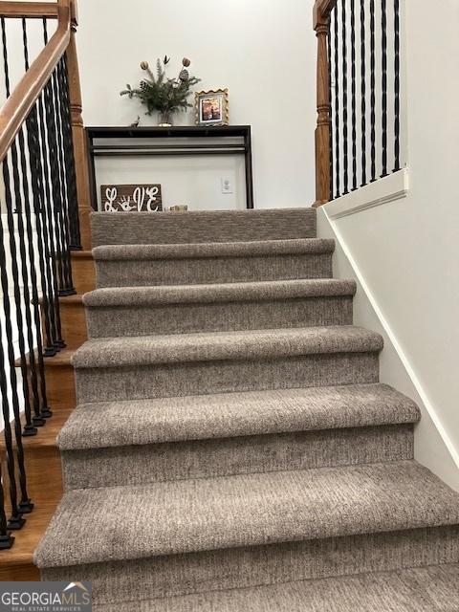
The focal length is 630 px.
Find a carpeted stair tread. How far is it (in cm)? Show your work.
Position in the image: (233, 416)
Opposite edges: (61, 430), (414, 404)
Apparent span = sqrt((414 - 61)^2 + (430 - 404)^2) = 354 px
Physical span ≈ 88.7 cm
Depth = focal length * physical span / apparent span = 630 * 88.7 / 354 = 157.9 cm
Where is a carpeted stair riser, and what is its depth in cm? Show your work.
Position in the image: (237, 456)
Opposite edges: (65, 470), (412, 442)
Apparent span = sqrt((412 - 65)^2 + (470 - 442)^2) = 348 px
Physical span ≈ 87.4 cm
Depth = focal length * physical span / apparent span = 630 * 87.4 / 348 = 158.2 cm
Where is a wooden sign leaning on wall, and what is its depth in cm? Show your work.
Position in the image: (131, 198)
Opposite edges: (101, 197), (162, 198)
Apparent span = sqrt((162 - 101)^2 + (198 - 197)^2) = 61 px
Physical span ≈ 34.1 cm
Depth = focal length * physical span / apparent span = 630 * 34.1 / 61 = 352.2 cm
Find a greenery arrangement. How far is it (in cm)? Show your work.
Position in the image: (163, 88)
Opposite edges: (120, 95), (199, 80)
Apparent span = sqrt((199 - 120)^2 + (95 - 80)^2) = 80 px
Physical span ≈ 43.8 cm
Depth = focal length * physical span / apparent span = 630 * 43.8 / 80 = 344.9 cm
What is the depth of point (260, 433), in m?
1.55
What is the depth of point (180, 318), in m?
1.90
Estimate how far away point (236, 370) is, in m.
1.75
